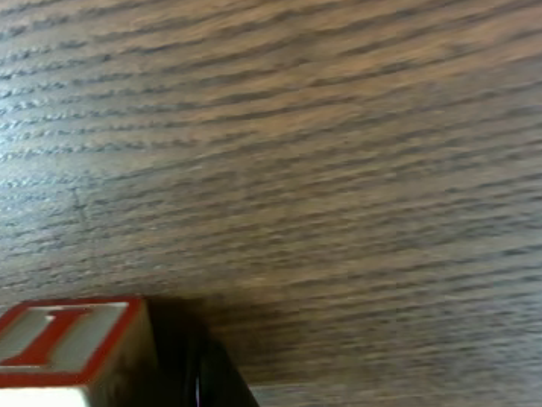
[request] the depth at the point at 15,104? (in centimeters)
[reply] Maybe 8.7cm.
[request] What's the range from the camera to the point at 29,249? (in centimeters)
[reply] Depth: 9.5cm.
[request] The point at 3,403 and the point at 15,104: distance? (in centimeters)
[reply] About 5.3cm.
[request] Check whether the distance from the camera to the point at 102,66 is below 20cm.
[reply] Yes.
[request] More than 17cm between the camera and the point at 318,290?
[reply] No.
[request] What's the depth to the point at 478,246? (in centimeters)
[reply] The depth is 9.0cm.
